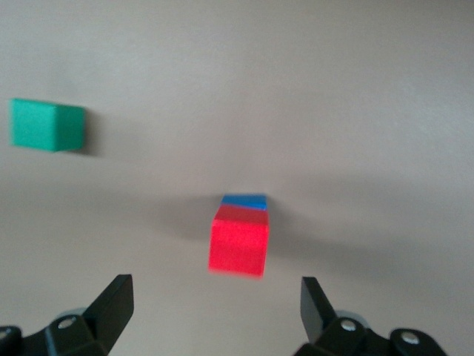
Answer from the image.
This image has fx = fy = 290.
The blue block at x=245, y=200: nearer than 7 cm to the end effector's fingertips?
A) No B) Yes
A) No
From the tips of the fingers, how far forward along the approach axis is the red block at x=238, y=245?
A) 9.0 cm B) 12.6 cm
A) 9.0 cm
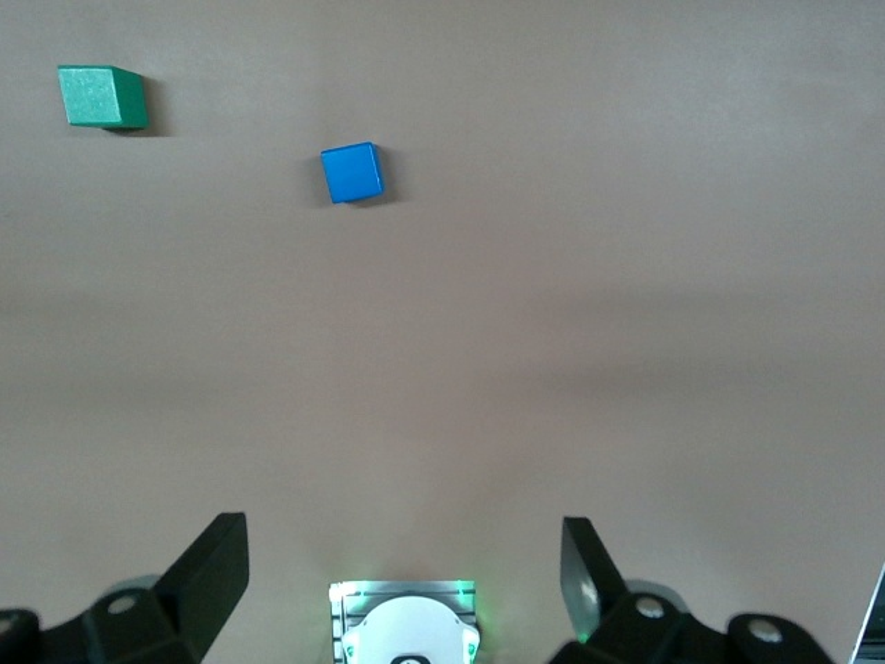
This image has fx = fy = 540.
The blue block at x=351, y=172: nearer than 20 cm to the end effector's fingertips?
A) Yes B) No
B) No
